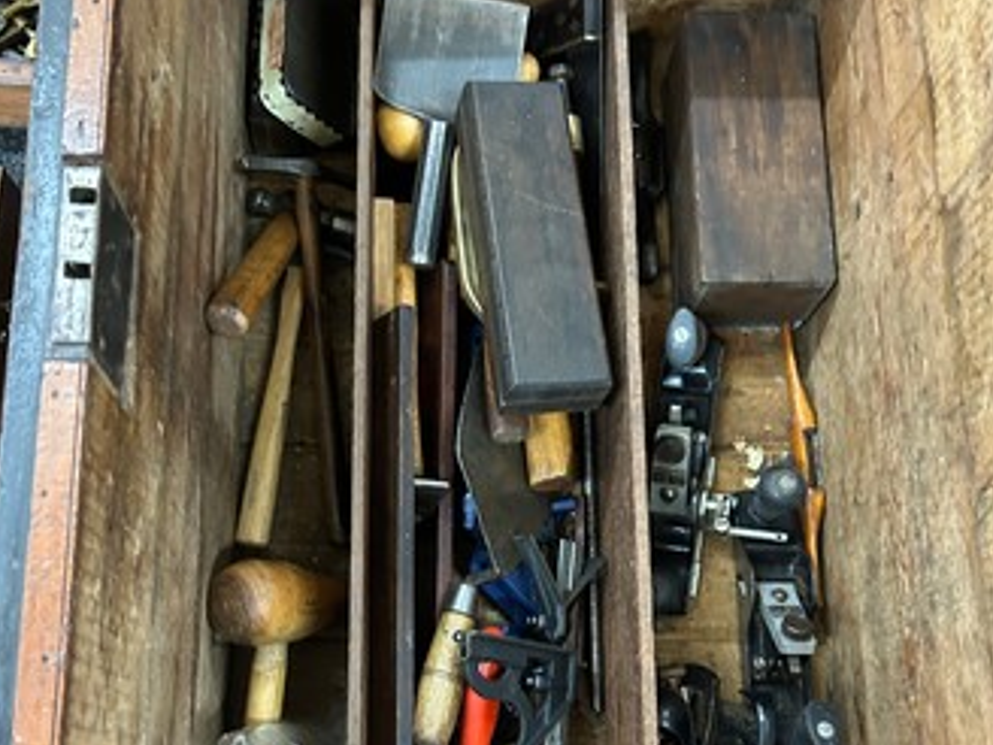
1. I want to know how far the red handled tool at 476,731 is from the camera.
Approx. 92.9cm.
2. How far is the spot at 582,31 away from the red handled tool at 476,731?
Approx. 44.8cm.
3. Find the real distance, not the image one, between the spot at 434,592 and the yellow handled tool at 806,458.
Approx. 25.5cm.
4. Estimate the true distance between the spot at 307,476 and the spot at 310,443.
Approx. 2.2cm.
